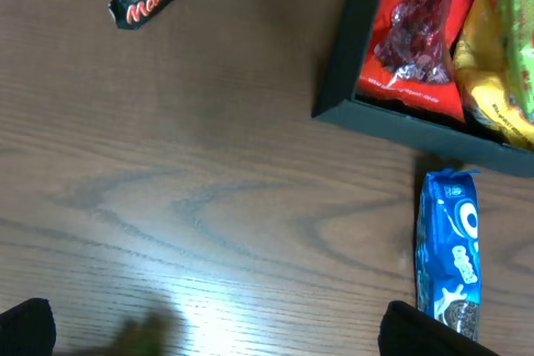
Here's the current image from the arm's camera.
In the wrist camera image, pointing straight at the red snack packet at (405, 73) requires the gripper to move up.
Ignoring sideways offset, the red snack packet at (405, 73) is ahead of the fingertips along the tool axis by 0.226 metres.
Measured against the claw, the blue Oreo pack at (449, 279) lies right.
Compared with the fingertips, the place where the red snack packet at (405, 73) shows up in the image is higher.
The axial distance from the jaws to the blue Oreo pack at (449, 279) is 0.165 metres.
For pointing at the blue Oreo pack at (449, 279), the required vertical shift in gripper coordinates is down.
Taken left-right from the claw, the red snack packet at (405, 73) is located 0.153 metres right.
